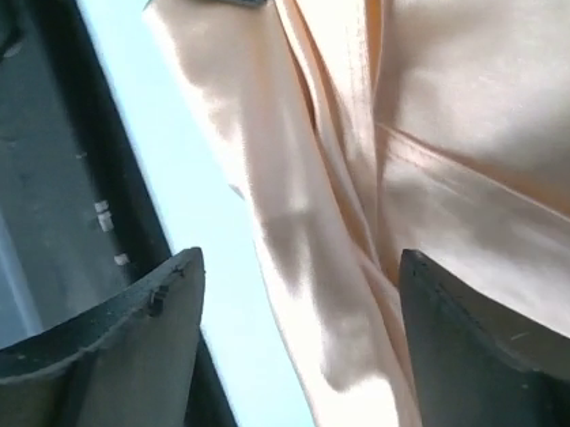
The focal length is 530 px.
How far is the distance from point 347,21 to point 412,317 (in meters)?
0.088

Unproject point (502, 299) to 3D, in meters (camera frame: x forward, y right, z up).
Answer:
(0.158, 0.064, -0.025)

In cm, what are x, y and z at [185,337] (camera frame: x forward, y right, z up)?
(12.9, -2.4, -2.9)

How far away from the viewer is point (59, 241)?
1.031 ft

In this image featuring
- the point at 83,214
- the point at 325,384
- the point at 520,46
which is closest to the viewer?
the point at 520,46

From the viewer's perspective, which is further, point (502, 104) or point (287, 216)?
point (287, 216)

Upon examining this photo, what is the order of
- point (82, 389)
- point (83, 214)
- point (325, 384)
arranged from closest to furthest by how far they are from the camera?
point (82, 389)
point (325, 384)
point (83, 214)

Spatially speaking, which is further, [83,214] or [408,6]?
[83,214]

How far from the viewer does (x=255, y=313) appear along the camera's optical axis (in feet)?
0.764

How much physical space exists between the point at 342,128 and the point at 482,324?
3.63 inches

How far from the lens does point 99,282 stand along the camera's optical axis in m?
0.298

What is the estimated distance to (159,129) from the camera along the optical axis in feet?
0.800

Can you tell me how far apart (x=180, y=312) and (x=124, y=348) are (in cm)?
3.6

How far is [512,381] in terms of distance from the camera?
0.229ft

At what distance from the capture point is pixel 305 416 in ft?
0.762

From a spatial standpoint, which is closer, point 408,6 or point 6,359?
point 6,359

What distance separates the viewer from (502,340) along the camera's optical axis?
0.084 meters

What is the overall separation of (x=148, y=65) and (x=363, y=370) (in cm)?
16.2

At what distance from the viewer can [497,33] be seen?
14.8 cm

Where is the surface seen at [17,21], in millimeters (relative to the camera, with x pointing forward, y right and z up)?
(291, -146, 105)

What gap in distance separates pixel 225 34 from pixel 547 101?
10.4cm

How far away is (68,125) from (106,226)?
0.057 metres

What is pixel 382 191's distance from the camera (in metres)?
0.167
